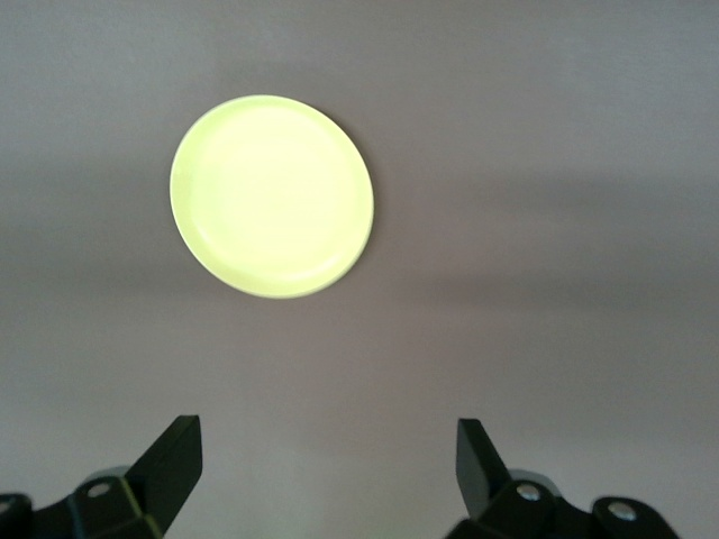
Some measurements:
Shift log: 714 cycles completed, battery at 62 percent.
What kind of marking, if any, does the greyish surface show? It has no printed pattern, only soft, blurry darker bands of shading.
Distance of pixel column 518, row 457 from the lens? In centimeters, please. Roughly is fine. 51
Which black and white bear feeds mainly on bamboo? The giant panda
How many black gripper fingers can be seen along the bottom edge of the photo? Two
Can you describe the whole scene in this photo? A round, pale yellow-green plate-like object lies on a plain greyish surface. Two black gripper fingers reach in from the bottom corners. Nothing else is on the surface.
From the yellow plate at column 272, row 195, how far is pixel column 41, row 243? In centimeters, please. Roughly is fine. 25
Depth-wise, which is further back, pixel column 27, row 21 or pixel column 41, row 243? pixel column 41, row 243
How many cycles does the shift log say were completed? 714 cycles
